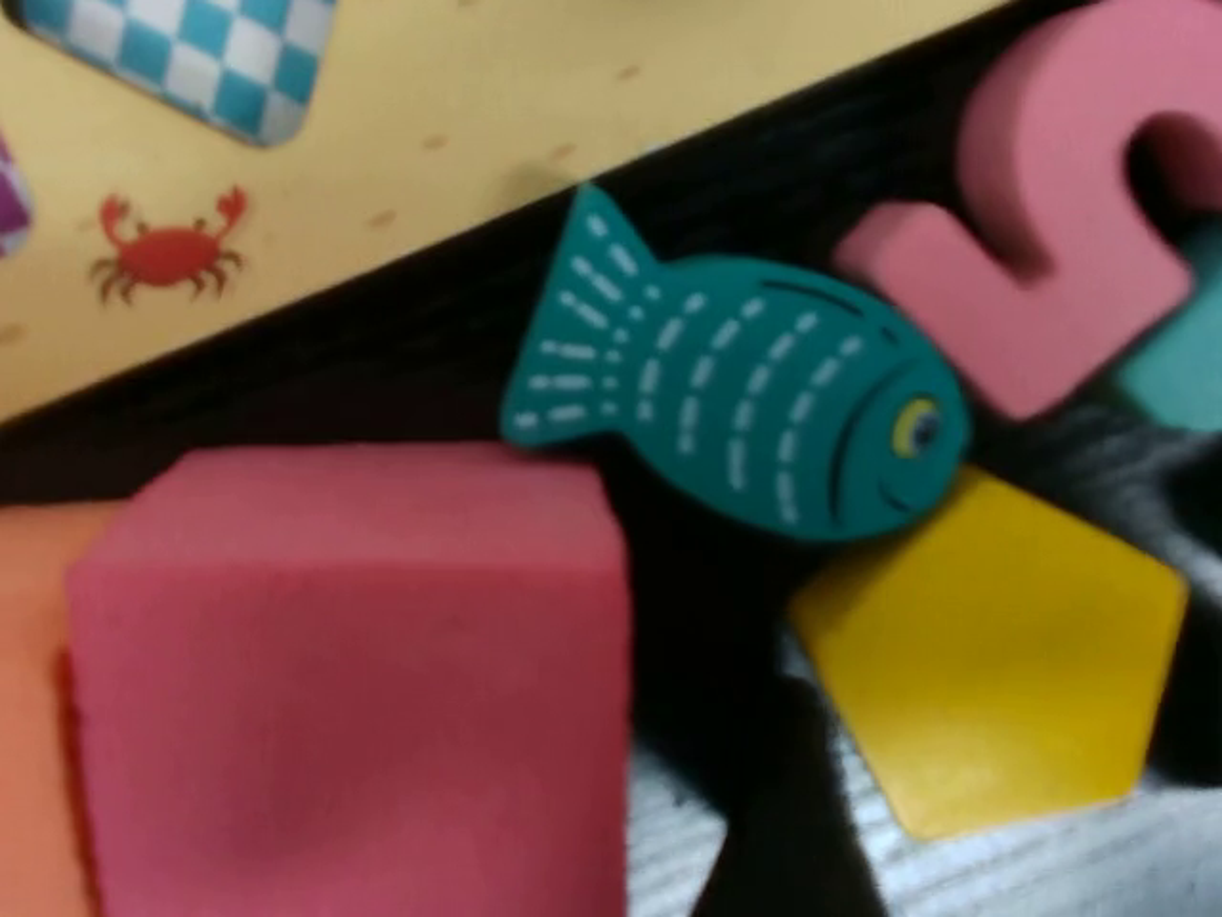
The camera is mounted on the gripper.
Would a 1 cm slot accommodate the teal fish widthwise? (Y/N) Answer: N
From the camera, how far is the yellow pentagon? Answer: 11.4 cm
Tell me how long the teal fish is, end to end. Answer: 4.1 cm
